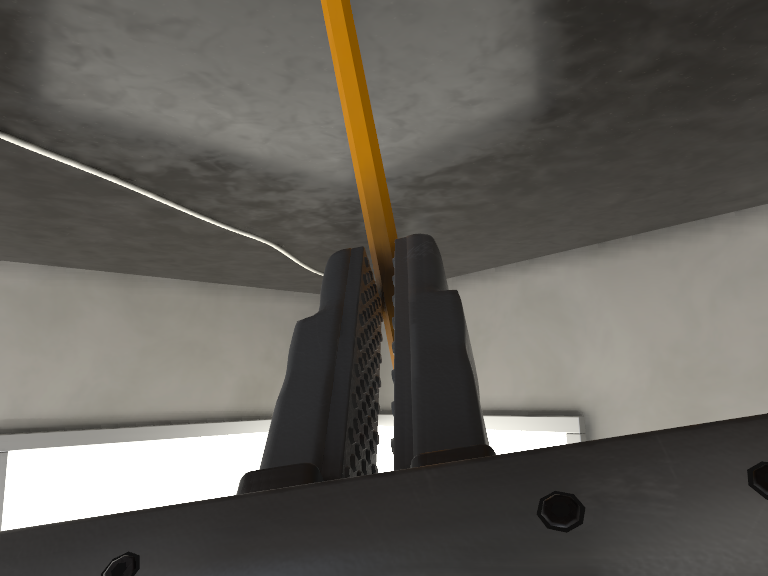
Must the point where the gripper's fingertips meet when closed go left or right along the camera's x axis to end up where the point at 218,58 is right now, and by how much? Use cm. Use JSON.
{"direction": "left", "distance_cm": 12.8}

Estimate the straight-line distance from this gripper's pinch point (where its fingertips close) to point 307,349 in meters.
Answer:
0.045

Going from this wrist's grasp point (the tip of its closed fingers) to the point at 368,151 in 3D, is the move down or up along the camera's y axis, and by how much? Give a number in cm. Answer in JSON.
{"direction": "up", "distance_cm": 3.3}

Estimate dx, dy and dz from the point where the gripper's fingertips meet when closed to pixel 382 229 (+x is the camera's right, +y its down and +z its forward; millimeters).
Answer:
(-2, -12, 0)

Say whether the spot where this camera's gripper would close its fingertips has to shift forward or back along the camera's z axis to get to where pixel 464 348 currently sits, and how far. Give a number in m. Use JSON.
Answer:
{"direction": "back", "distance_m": 0.050}

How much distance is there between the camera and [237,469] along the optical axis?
1.284 m

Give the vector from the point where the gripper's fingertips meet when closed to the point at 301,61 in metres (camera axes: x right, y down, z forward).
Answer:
(-0.066, -0.173, 0.293)

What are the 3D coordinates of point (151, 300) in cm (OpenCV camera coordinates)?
(-49.7, 2.7, 122.7)

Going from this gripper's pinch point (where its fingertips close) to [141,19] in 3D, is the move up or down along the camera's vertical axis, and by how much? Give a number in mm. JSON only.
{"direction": "up", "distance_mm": 180}

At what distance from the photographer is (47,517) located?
1040mm

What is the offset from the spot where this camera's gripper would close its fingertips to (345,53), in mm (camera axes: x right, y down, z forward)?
(-12, -61, 5)

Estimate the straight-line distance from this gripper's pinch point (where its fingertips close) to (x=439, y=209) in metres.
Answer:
0.679

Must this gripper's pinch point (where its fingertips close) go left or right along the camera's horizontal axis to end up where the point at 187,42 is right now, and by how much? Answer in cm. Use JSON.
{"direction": "left", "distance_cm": 14.5}

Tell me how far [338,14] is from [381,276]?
75 millimetres

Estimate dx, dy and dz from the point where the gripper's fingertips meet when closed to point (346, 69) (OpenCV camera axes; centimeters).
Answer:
(-1.2, -5.7, 0.5)

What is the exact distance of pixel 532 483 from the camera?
63mm

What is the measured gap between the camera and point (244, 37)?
1.364 ft

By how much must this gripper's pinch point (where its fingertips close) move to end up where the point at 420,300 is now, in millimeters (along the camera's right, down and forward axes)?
(6, 7, -35)
